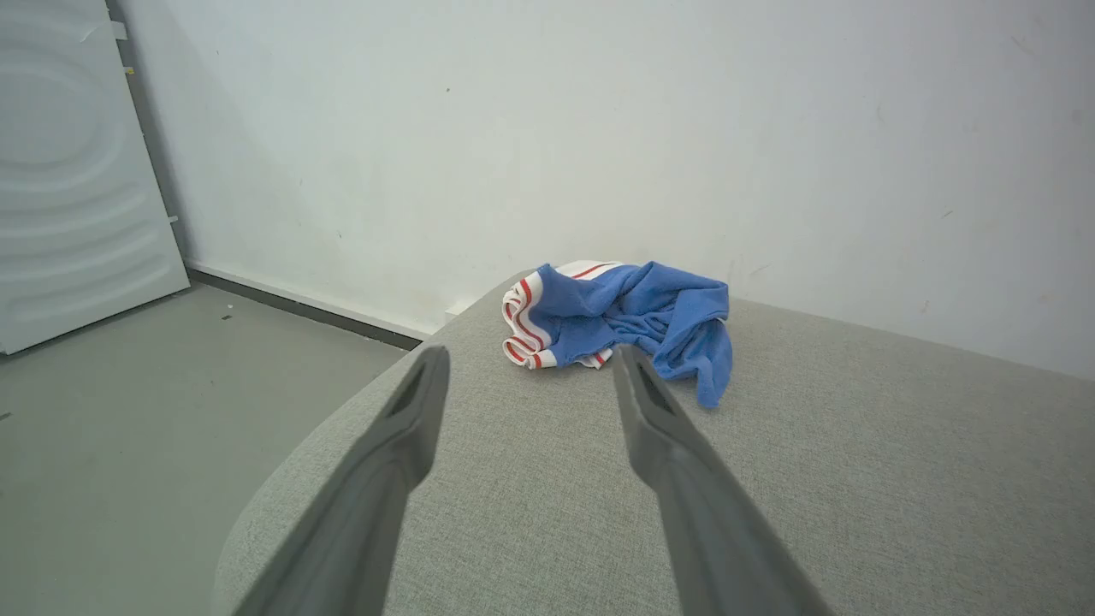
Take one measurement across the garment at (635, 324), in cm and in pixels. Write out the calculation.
Real size ≈ 18.9 cm
Opposite edges: (504, 296), (731, 345)
Apparent size = √((731 - 504)² + (345 - 296)²) = 232 px
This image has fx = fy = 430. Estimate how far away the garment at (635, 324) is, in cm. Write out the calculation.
Distance = focal length · real size / apparent size = 430 · 18.9 / 232 = 35.0 cm
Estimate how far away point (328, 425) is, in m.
0.343
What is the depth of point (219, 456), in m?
0.752
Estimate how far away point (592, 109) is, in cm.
65.5
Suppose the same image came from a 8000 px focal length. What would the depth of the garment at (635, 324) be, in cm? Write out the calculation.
Distance = focal length · real size / apparent size = 8000 · 18.9 / 232 = 651.7 cm
